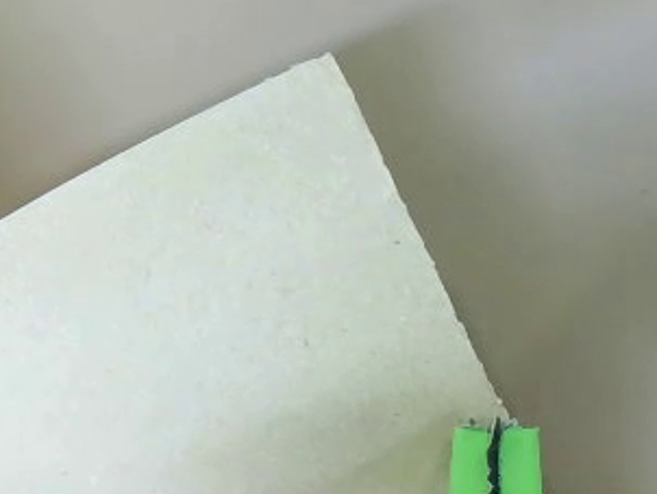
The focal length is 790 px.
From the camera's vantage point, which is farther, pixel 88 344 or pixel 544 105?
pixel 544 105

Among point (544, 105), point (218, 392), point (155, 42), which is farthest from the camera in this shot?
point (155, 42)

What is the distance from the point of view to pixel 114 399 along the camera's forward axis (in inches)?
6.12

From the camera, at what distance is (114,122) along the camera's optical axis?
9.69 inches

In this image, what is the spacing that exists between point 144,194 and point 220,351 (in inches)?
1.30

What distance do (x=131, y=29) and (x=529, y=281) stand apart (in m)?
0.143

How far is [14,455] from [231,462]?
4.9 centimetres

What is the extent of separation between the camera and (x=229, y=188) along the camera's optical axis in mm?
148

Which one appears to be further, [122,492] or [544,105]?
[544,105]

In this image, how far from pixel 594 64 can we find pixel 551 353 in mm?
83

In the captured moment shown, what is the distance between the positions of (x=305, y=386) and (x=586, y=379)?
0.104 metres

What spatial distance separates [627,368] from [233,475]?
0.401 feet

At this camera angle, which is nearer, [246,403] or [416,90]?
[246,403]

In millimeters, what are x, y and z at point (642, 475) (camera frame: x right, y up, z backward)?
(94, -70, -219)

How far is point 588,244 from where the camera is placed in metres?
0.209

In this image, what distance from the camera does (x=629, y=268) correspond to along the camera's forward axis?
0.207m

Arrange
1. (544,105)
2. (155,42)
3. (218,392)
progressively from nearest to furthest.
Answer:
(218,392), (544,105), (155,42)

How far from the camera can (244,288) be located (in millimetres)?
149

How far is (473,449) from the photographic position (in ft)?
0.420

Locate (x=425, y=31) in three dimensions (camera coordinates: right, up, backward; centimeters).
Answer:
(2.5, 5.9, -20.9)

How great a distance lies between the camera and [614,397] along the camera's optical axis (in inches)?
8.52

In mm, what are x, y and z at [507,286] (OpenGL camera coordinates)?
(50, -11, -219)

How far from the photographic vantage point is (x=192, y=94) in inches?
9.26
